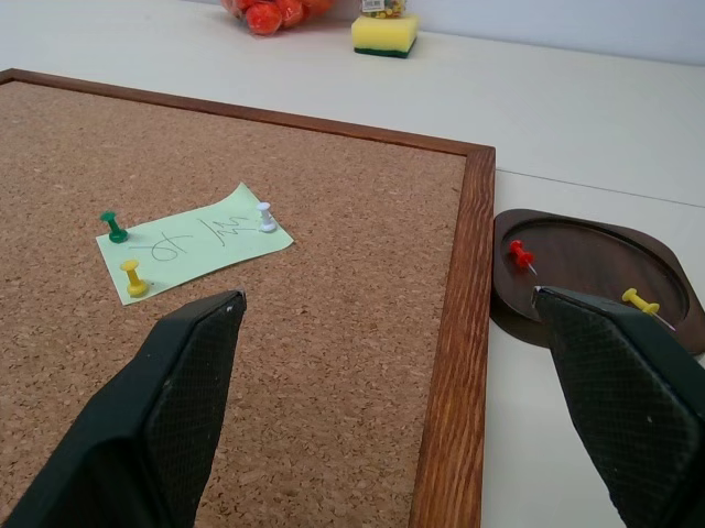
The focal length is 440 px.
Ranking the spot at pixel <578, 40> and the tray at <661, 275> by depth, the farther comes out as the spot at pixel <578, 40>.
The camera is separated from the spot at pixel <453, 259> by 7.7 inches.
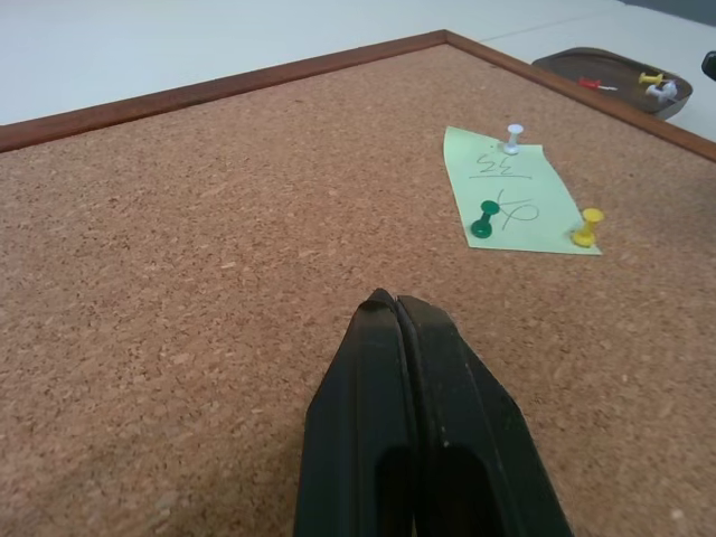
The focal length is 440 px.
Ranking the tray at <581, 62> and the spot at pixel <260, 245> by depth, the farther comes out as the tray at <581, 62>.
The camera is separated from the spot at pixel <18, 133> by 7.3 inches.
